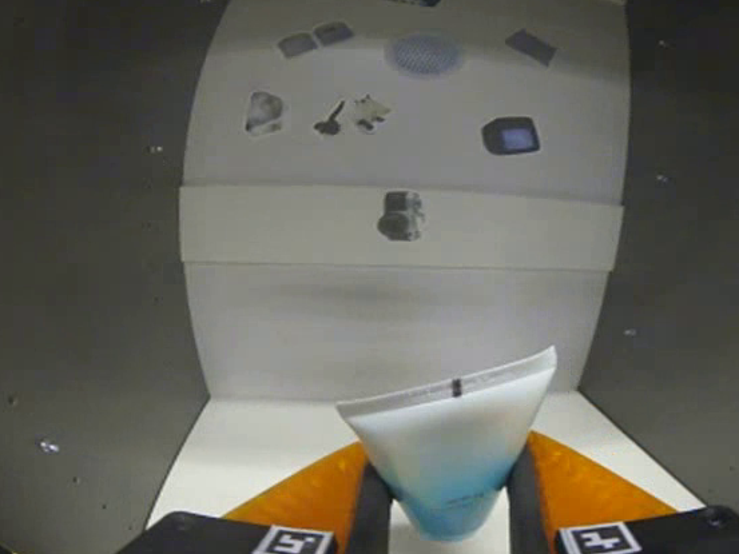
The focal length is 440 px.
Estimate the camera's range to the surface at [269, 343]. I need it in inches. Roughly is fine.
roughly 15 inches
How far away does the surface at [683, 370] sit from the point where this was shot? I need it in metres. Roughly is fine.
roughly 0.24 metres
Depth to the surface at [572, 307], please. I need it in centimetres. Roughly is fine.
roughly 36 centimetres
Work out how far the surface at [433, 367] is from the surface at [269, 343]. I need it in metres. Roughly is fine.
roughly 0.15 metres
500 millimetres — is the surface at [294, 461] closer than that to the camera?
yes
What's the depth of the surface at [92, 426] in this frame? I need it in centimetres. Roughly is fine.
roughly 20 centimetres
